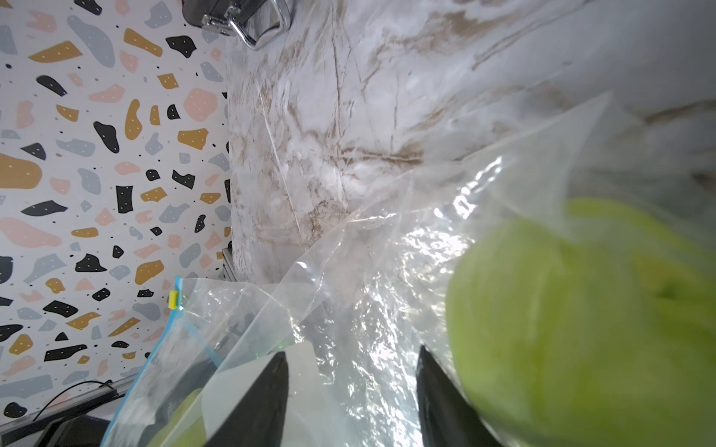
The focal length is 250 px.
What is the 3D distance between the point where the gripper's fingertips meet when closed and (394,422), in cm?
11.1

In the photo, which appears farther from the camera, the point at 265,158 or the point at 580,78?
the point at 265,158

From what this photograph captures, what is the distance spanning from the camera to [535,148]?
0.331 ft

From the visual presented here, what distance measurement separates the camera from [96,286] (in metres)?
0.507

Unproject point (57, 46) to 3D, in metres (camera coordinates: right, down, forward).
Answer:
(-0.438, -0.243, 0.371)

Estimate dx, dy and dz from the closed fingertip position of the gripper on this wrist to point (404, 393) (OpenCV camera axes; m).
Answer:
(0.033, 0.055, 0.070)

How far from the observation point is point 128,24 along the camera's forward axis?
0.402m

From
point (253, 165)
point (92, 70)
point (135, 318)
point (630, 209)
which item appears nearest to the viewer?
point (630, 209)

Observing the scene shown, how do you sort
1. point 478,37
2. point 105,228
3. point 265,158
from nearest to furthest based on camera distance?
point 478,37 < point 265,158 < point 105,228

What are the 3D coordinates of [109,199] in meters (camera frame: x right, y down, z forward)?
(-0.457, -0.039, 0.470)

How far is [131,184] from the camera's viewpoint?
48.0 cm

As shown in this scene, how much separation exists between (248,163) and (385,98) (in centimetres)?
29.9

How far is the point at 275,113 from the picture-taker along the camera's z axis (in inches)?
11.47

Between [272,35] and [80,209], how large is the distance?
1.566ft

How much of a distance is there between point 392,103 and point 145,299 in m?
0.686

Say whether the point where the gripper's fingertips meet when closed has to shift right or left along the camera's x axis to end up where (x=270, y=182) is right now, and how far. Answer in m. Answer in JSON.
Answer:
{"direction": "left", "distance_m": 0.107}

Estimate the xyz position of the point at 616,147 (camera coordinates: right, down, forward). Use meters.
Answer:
(0.088, -0.023, 0.084)

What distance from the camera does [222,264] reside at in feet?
2.121

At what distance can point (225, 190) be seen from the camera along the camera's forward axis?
0.581 metres

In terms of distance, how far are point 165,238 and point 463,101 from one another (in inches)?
25.07

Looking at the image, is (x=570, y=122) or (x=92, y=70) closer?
(x=570, y=122)

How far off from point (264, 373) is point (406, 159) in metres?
0.124

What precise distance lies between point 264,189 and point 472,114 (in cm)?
29.4

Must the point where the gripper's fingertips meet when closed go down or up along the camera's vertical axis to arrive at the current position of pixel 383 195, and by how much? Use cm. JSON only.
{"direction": "up", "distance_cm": 6.8}

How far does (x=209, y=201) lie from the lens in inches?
22.49

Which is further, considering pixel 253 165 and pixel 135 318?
pixel 135 318

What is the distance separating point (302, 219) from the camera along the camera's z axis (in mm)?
267
